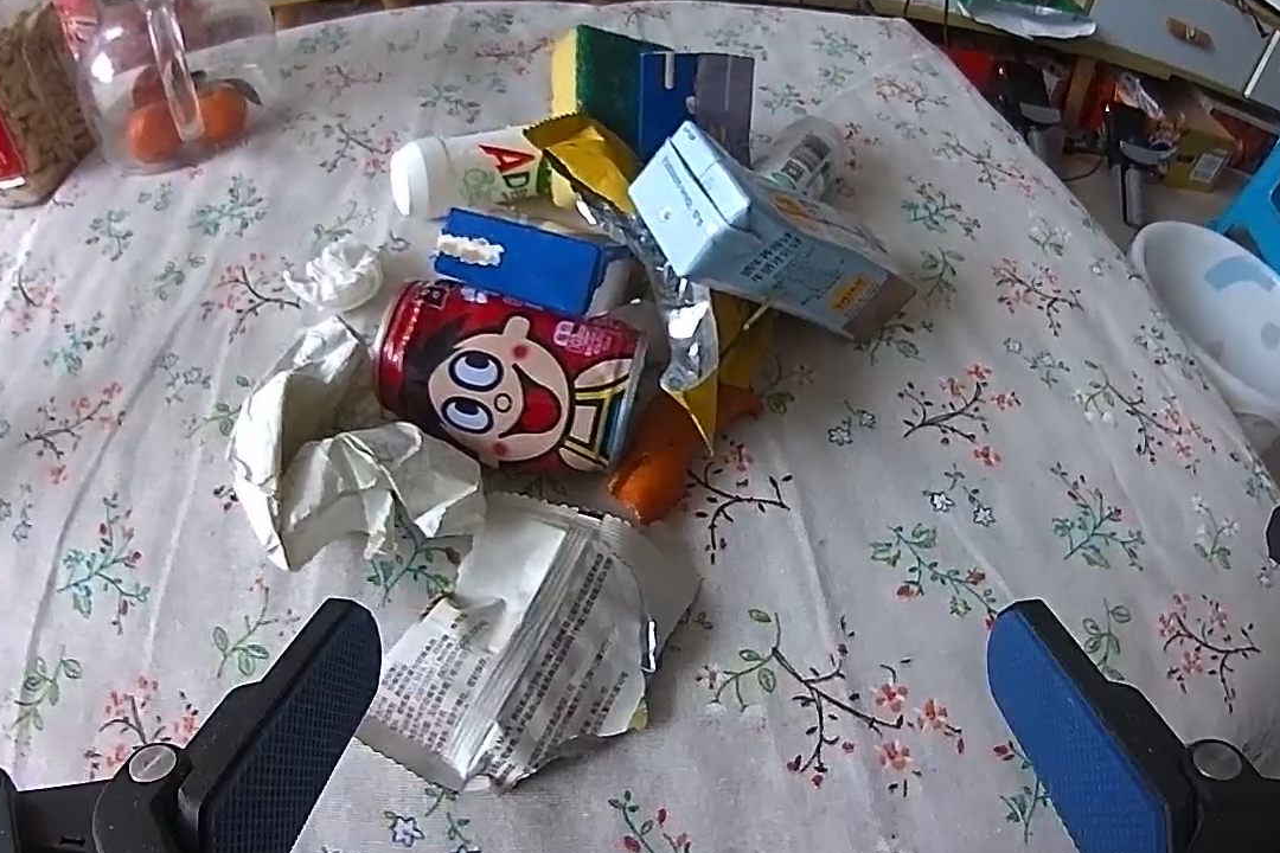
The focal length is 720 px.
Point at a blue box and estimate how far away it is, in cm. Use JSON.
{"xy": [535, 263], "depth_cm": 21.1}
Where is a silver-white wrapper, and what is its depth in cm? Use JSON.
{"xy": [535, 654], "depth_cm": 17.7}
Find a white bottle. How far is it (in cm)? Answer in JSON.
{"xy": [475, 171], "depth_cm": 28.6}
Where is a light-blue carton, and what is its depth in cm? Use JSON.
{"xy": [772, 233], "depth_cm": 22.1}
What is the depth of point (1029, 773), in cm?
18.8
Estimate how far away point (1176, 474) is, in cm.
27.0
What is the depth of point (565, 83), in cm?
28.9
